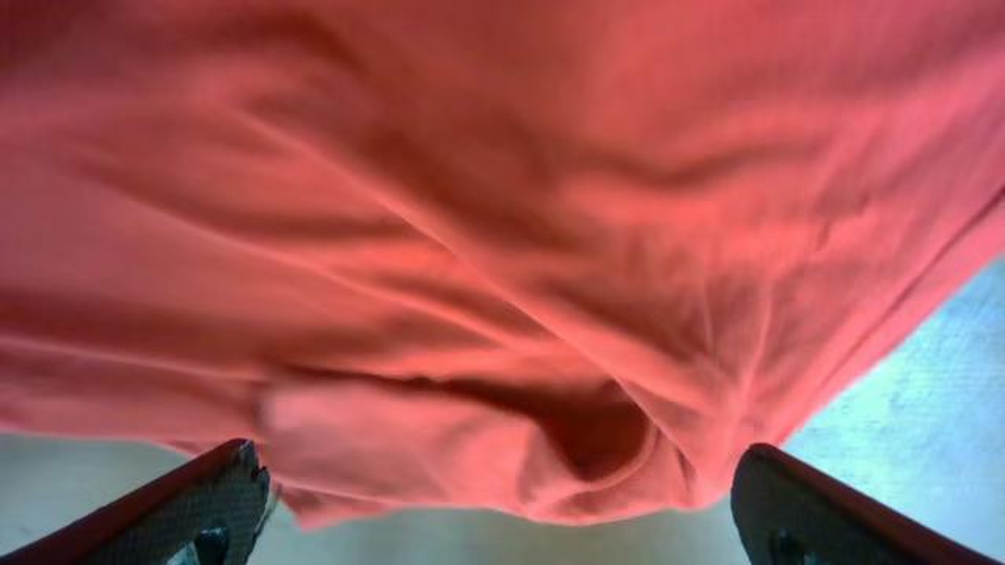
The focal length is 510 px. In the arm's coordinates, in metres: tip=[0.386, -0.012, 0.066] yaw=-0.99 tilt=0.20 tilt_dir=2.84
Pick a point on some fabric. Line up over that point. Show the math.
Fabric: at (493, 250)
Where the gripper would land: (538, 266)
Gap right in the picture ~ -0.014 m
Gap up in the picture ~ 0.004 m
Picture right, in the arm's axes = (cos(yaw), sin(yaw)) = (cos(-0.99), sin(-0.99)) = (0.549, -0.836)
Picture up, in the arm's axes = (-sin(yaw), cos(yaw)) = (0.836, 0.549)
Move = gap right * picture right + gap up * picture up = -0.014 * (0.549, -0.836) + 0.004 * (0.836, 0.549) = (-0.004, 0.014) m
Target = tip + move = (0.386, -0.012) + (-0.004, 0.014) = (0.382, 0.002) m
Distance to move = sqrt((-0.004)**2 + 0.014**2) = 0.015 m
Lined up before moving (within 0.02 m)? 0.015 < 0.02, so yes
